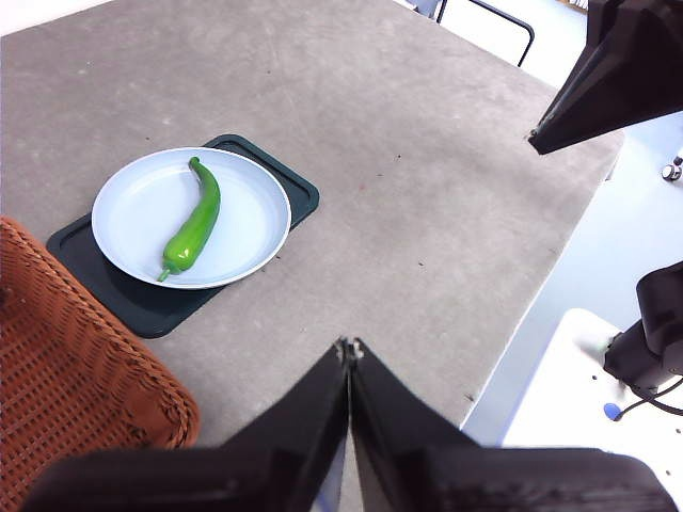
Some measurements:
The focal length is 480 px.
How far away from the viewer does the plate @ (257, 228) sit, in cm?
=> 55.1 cm
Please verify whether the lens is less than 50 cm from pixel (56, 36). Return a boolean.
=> false
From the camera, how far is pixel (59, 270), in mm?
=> 413 mm
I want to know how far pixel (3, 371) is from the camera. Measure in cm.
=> 40.7 cm
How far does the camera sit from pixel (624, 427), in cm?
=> 49.3 cm
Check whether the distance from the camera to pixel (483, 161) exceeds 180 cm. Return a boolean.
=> false
